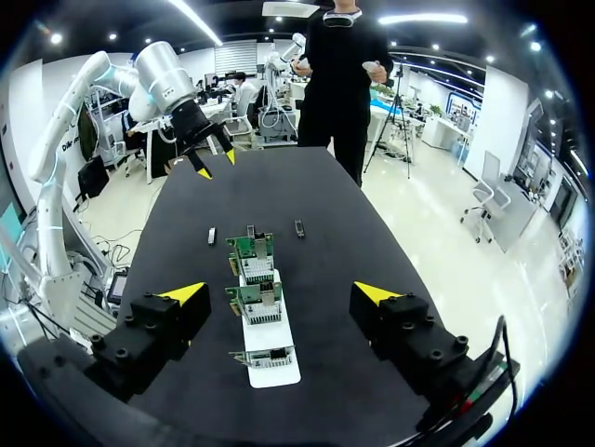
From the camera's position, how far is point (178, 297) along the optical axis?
7.4 cm

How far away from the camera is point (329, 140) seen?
1.015m

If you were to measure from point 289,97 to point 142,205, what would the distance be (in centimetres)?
369.6

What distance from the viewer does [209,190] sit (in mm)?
593

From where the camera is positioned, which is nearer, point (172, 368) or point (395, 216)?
point (172, 368)

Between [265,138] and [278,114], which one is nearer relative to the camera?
[278,114]

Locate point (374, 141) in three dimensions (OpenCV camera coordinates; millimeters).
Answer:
(1163, -1015, 2293)

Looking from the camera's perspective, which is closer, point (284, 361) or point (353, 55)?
point (284, 361)

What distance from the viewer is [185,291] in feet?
0.264

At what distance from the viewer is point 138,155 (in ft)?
7.727

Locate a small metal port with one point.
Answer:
(271, 354)

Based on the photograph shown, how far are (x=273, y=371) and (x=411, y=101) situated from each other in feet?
11.828

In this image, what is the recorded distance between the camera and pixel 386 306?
0.231 feet

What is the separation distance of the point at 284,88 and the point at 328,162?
13.133ft

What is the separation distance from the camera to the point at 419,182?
84.69 inches

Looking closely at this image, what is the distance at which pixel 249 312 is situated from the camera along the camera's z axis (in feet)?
0.814

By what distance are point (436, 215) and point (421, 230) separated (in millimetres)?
415

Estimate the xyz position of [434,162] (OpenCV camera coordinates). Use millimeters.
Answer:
(2710, -1007, 2748)
